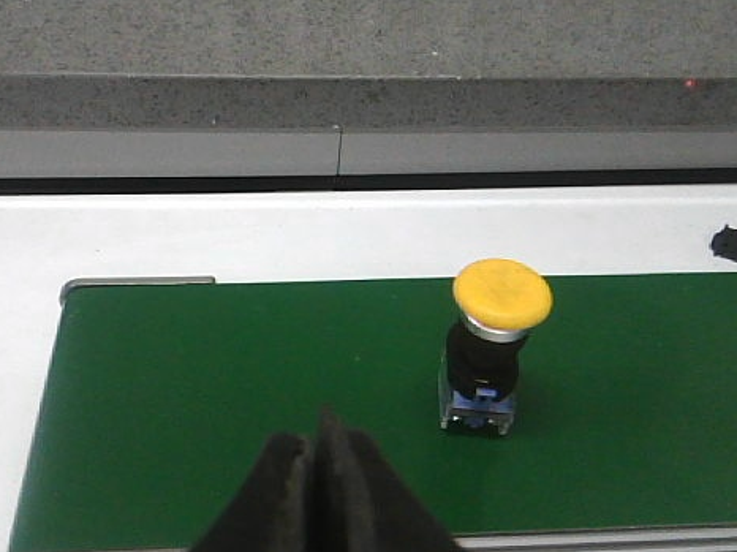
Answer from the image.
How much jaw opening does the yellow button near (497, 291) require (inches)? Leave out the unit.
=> 1.4
